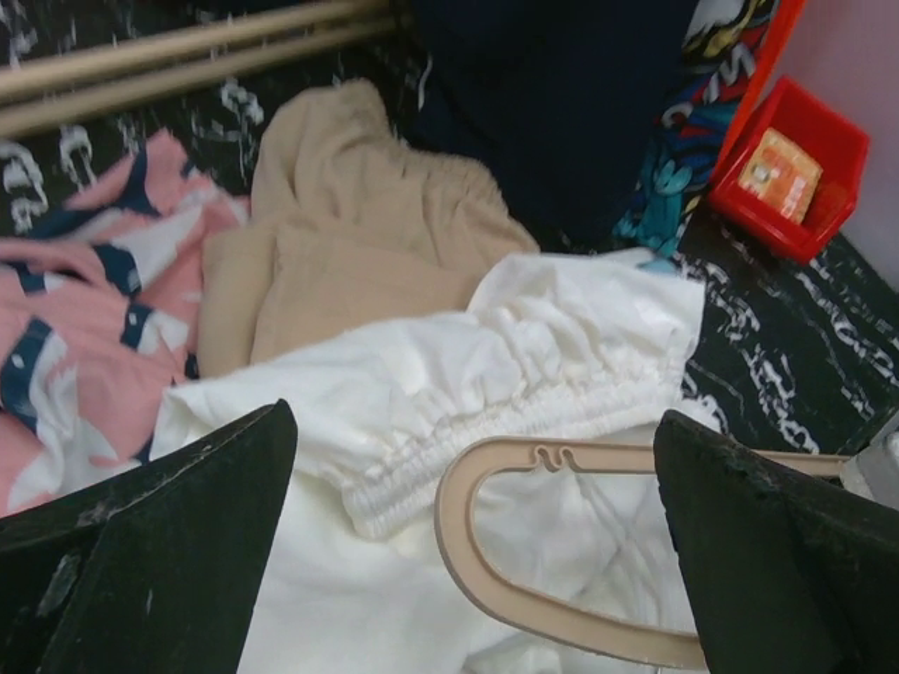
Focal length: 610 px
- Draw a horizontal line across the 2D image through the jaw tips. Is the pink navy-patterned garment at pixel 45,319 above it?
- Yes.
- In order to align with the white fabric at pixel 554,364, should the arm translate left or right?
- I'm going with right.
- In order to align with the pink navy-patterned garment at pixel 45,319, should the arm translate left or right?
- I'm going with left.
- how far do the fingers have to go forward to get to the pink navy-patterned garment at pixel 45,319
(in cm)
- Approximately 13.4cm.
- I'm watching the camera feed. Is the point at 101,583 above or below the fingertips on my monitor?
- The point at 101,583 appears below the fingertips in the image.
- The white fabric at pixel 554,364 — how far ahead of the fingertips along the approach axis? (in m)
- Roughly 0.153m.
